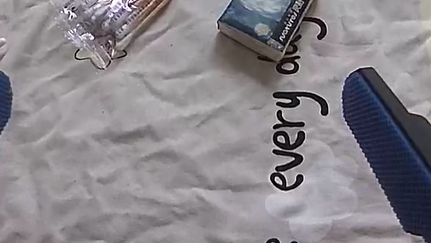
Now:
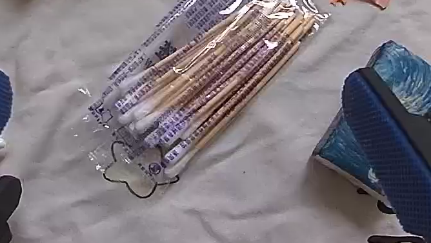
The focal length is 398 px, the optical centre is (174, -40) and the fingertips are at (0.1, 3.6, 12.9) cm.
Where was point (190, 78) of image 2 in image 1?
out of view
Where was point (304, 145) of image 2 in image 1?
[213, 25]
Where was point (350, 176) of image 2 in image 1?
[249, 43]
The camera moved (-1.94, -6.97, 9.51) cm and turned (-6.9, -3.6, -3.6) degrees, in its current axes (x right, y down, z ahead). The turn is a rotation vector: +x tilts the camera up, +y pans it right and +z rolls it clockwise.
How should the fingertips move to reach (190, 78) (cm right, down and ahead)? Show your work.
Same point in image 1: out of view, so can't triangulate
Depth ≈ 17.8 cm
Right of the camera = (x - centre x) × depth / focal length = (190 - 174) × 17.8 / 398 = 0.7 cm
Down from the camera = (y - centre y) × depth / focal length = (78 - (-40)) × 17.8 / 398 = 5.3 cm
From the fingertips = (right, down, depth) - fingertips = (0.7, 5.3, 17.8) - (0.1, 3.6, 12.9) = (0.6, 1.7, 4.9) cm
Between the fingers? no
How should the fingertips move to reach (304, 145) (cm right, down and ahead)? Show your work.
Same point in image 1: (213, 25)
Lens distortion: too large to triangulate
Depth ≈ 15.8 cm
Right of the camera ≈ 5.8 cm
Down from the camera ≈ 8.3 cm
From the fingertips = (right, down, depth) - fingertips = (5.8, 8.3, 15.8) - (0.1, 3.6, 12.9) = (5.7, 4.7, 2.9) cm
Between the fingers? no
